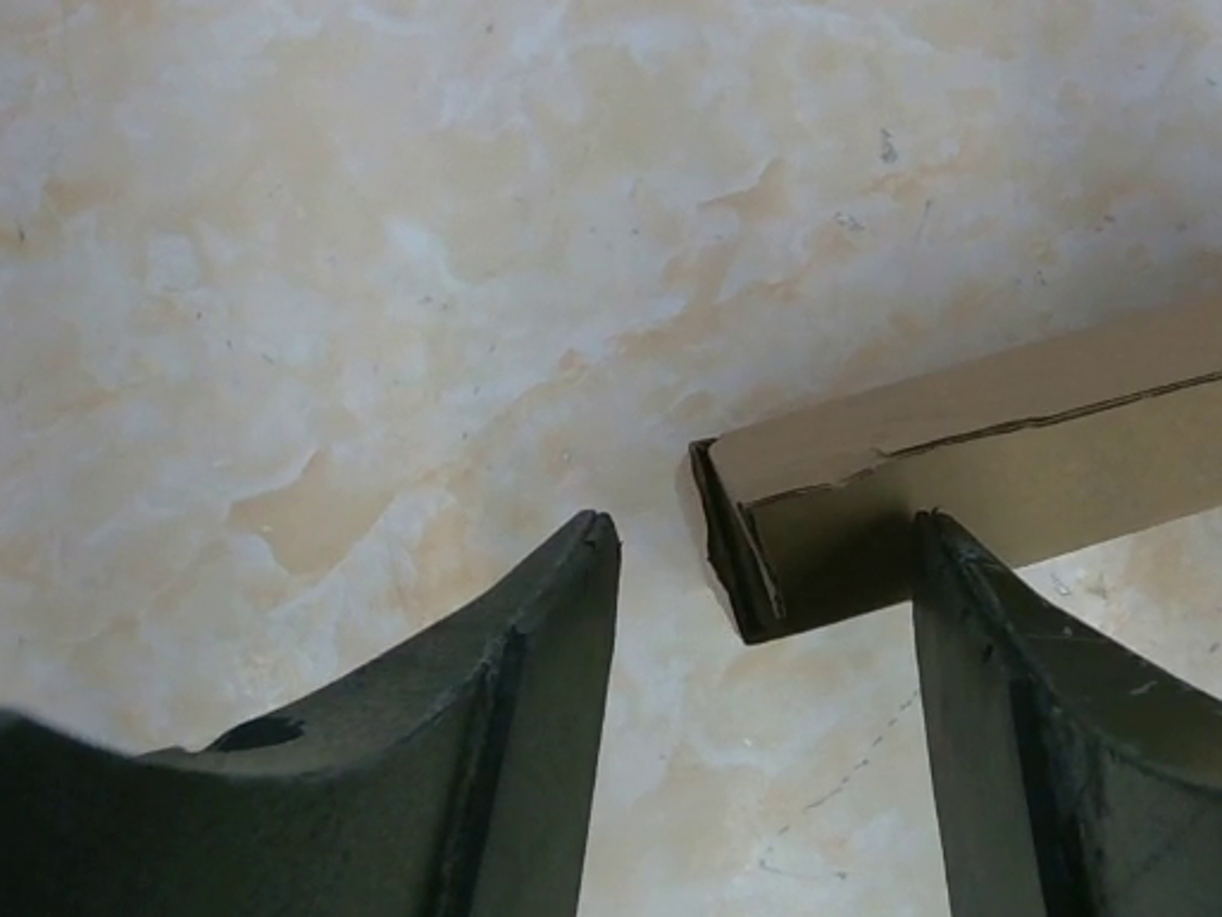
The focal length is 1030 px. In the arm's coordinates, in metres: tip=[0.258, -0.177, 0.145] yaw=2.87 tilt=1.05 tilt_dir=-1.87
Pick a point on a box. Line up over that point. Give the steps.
Box: pixel (1170, 413)
Where the gripper would land: (762, 541)
Offset right in the picture ≈ 0.061 m
Offset up in the picture ≈ 0.020 m
Picture right, in the arm's axes = (cos(yaw), sin(yaw)) = (cos(2.87), sin(2.87)) = (-0.963, 0.268)
Picture up, in the arm's axes = (-sin(yaw), cos(yaw)) = (-0.268, -0.963)
Move = offset right × picture right + offset up × picture up = 0.061 × (-0.963, 0.268) + 0.020 × (-0.268, -0.963) = (-0.064, -0.003) m
Goal = tip + move = (0.258, -0.177) + (-0.064, -0.003) = (0.194, -0.180) m
Length of the move = √((-0.064)² + (-0.003)²) = 0.064 m
Lined up before moving (within 0.02 m)? 0.064 ≥ 0.02, so no
